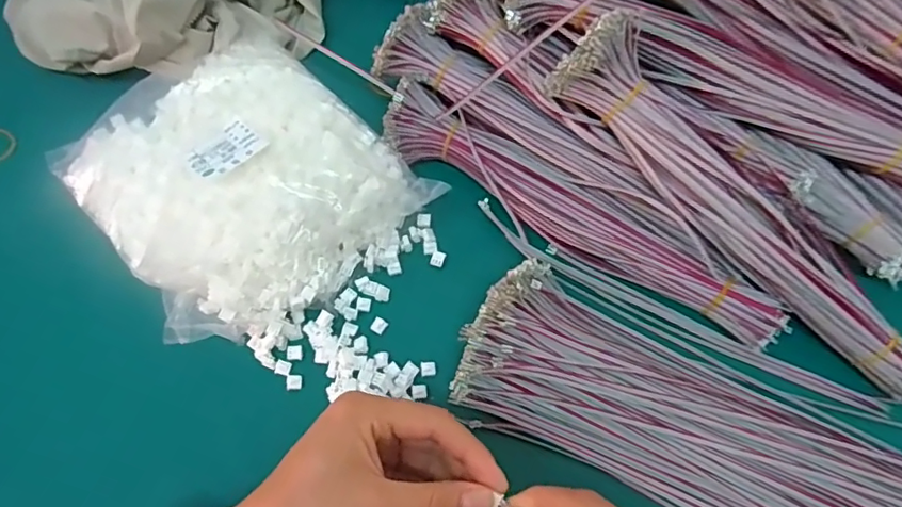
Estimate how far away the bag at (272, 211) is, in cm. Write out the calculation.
Edge pixels: (167, 341), (392, 153)
Real span ≈ 20.4 cm
Span in pixels = √((392 − 167)² + (341 − 153)²) = 293 px
Focal length ≈ 600 px
Depth = focal length × real span ÷ span in pixels = 600 × 20.4 ÷ 293 = 41.8 cm
